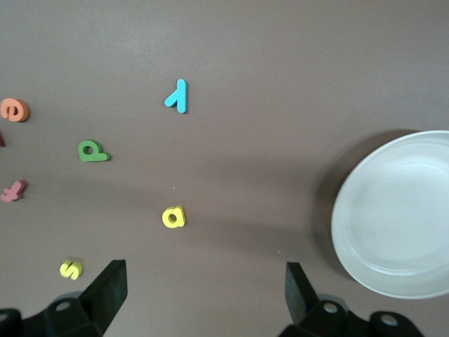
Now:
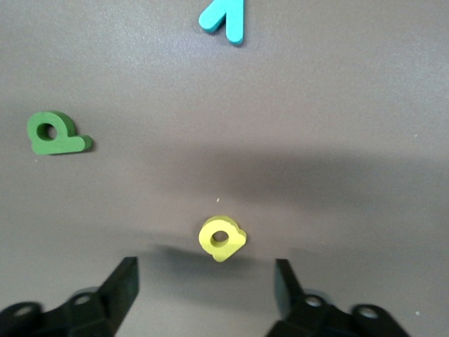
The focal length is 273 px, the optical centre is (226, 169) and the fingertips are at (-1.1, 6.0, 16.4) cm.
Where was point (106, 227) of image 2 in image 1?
[114, 201]
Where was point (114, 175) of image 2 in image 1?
[120, 173]
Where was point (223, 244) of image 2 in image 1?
[173, 221]
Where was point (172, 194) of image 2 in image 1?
[150, 184]
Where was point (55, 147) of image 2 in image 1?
[91, 158]
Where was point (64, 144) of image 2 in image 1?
[96, 157]
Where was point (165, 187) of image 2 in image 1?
[147, 180]
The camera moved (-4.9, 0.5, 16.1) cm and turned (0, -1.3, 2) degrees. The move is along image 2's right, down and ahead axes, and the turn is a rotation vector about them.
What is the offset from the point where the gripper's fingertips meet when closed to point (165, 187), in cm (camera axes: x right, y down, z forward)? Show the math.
In image 1: (147, 180)
Lens distortion: small, but there's too little parallax to triangulate reliably
Depth by eye ≈ 16.5 cm
Right of the camera = (x - centre x) * depth / focal length = (165 - 226) * 16.5 / 273 = -3.7 cm
Down from the camera = (y - centre y) * depth / focal length = (187 - 169) * 16.5 / 273 = 1.1 cm
Offset = (right, down, depth) - fingertips = (-3.7, 1.1, 16.5) - (-1.1, 6.0, 16.4) = (-2.6, -4.9, 0.1) cm
Between the fingers? no
